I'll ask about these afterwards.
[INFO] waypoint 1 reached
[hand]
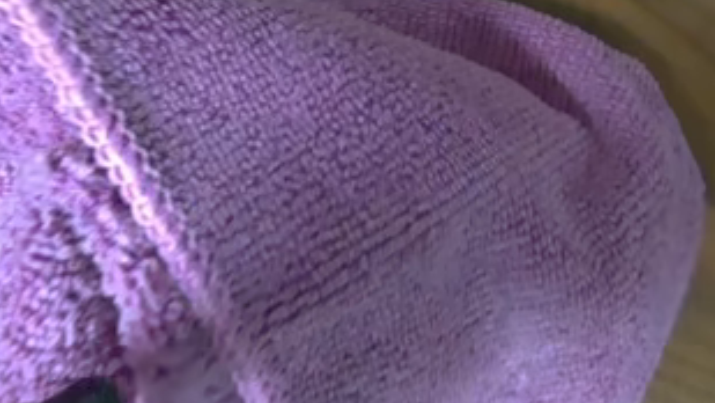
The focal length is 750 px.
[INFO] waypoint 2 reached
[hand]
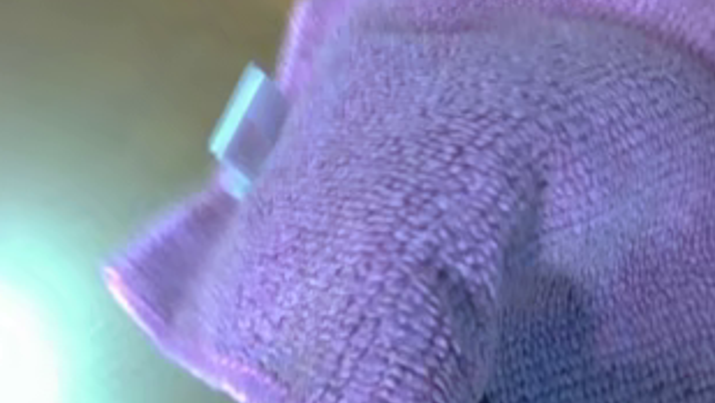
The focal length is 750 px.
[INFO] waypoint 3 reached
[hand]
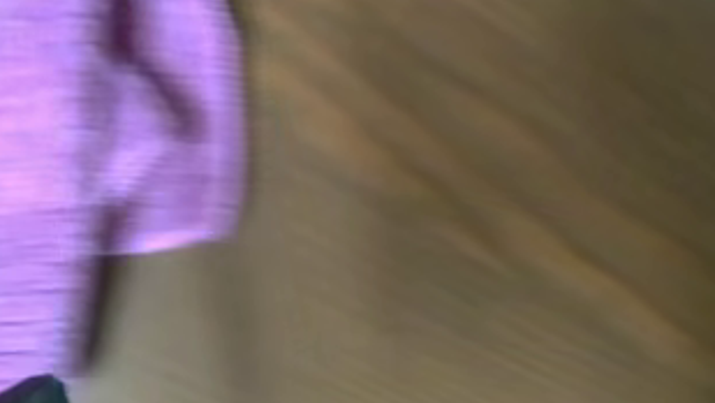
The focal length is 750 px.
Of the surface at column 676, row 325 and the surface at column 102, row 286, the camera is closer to the surface at column 102, row 286.
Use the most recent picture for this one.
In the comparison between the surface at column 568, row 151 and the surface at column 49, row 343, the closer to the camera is the surface at column 49, row 343.
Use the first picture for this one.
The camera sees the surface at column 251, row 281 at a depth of 0.091m.
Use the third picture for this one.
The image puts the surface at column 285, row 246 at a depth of 0.258m.
